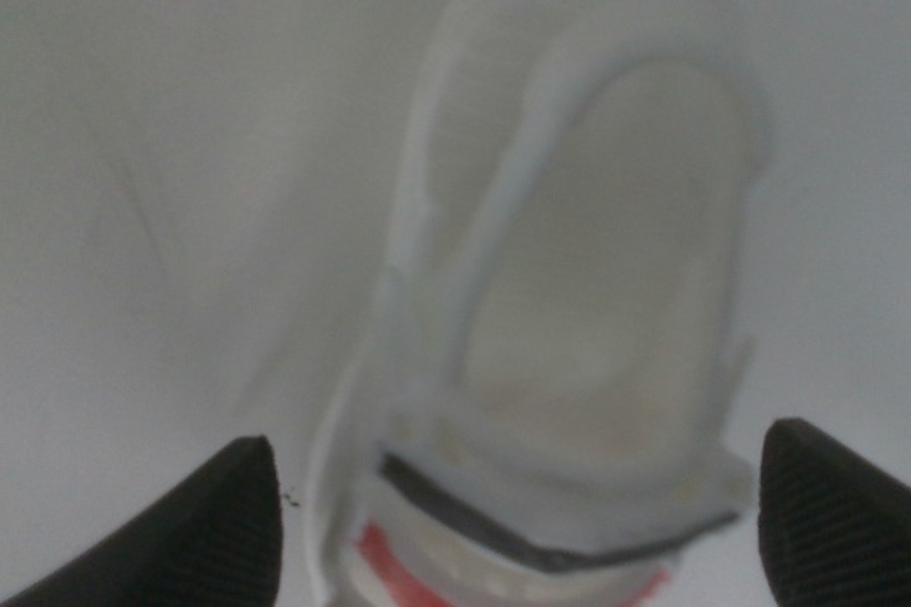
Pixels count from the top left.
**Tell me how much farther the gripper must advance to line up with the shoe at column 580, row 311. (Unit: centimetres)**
2.9

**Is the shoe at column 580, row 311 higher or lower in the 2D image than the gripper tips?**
higher

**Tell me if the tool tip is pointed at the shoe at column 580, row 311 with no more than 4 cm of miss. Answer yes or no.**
yes

